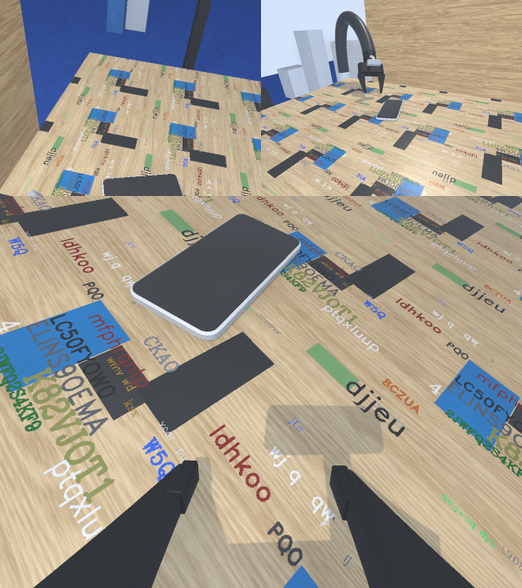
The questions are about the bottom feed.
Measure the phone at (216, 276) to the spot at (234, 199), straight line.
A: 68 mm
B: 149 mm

B

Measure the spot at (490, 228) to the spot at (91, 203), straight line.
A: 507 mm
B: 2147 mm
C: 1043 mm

A

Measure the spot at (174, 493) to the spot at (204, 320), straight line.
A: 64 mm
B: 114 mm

B

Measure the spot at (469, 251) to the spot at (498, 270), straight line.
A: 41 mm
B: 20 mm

A

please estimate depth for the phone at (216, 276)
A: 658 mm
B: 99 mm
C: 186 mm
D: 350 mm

C

